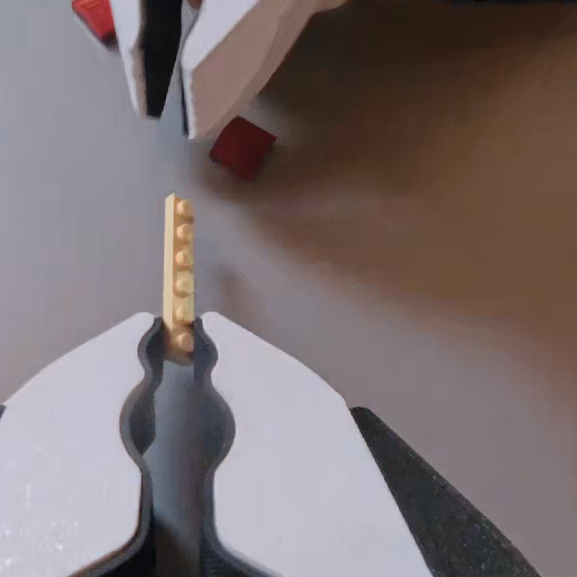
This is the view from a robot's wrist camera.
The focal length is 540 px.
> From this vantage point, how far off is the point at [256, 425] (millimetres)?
90 mm
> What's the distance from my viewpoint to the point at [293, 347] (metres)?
0.165 m
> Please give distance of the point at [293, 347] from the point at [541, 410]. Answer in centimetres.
8.3 cm
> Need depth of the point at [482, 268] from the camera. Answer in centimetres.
19.8 cm
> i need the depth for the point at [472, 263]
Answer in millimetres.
197 mm
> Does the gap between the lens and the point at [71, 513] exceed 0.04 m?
Yes
